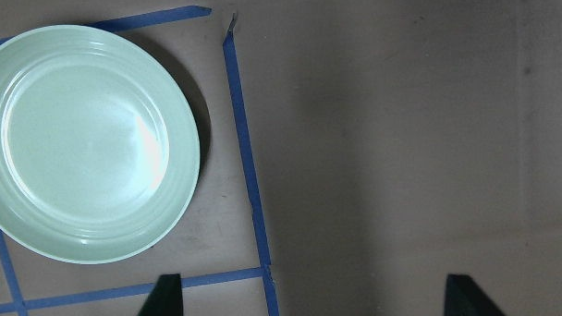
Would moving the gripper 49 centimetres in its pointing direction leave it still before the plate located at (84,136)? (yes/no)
No
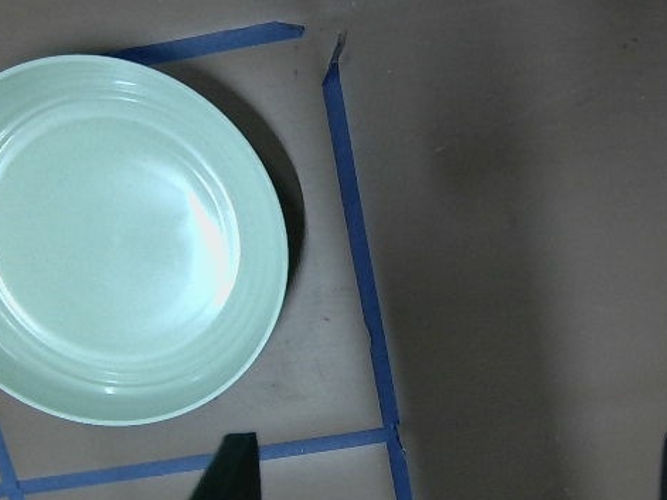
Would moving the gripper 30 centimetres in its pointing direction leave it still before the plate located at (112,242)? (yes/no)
No
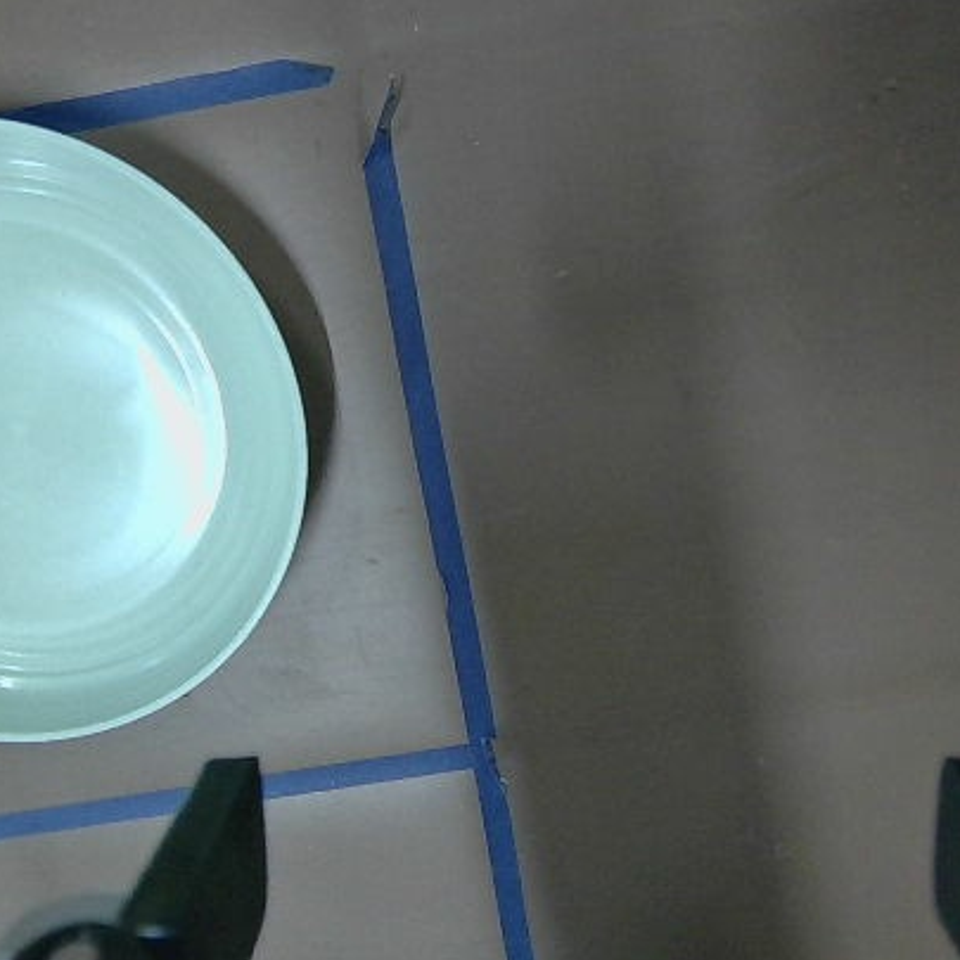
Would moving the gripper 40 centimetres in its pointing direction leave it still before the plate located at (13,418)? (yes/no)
No
